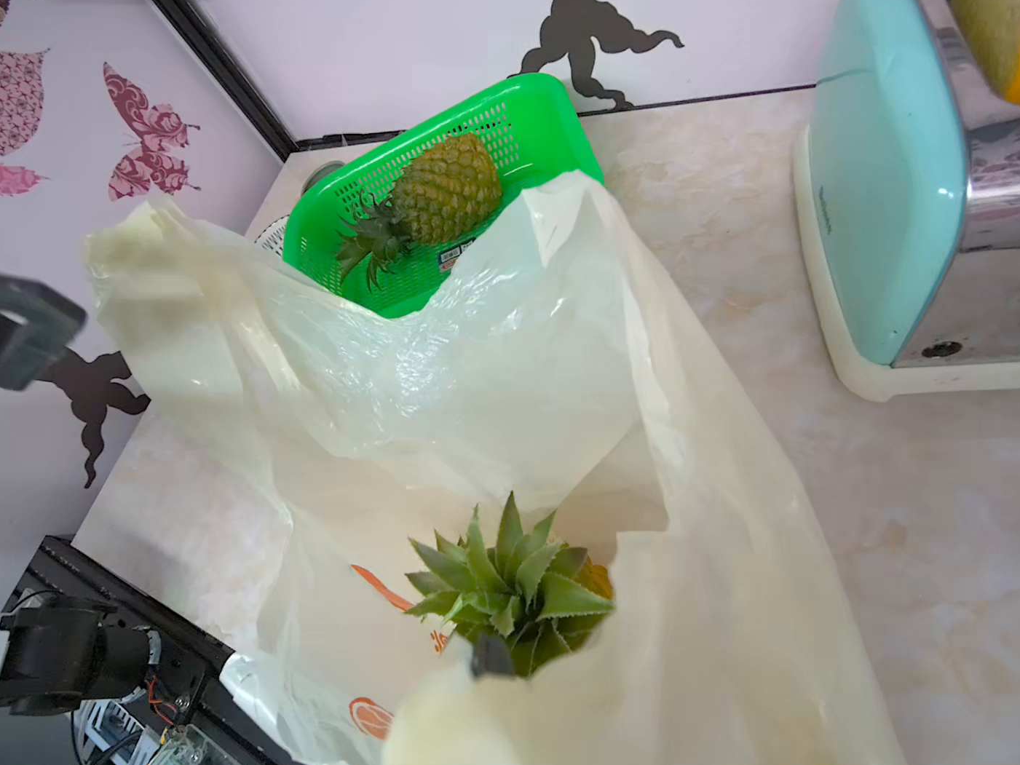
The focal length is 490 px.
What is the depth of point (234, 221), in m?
0.884
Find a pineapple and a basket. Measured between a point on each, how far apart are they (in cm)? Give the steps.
Pineapple: pixel (446, 194), depth ≈ 57.2 cm
Basket: pixel (523, 121), depth ≈ 59.7 cm
Offset in the image plane ≈ 13.1 cm
Depth offset = 59.7 - 57.2 = 2.5 cm
Straight-line distance = √(offset in the image plane² + depth offset²) = √(13.1² + 2.5²) = 13.3 cm
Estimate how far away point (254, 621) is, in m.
0.521
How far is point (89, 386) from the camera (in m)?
0.744
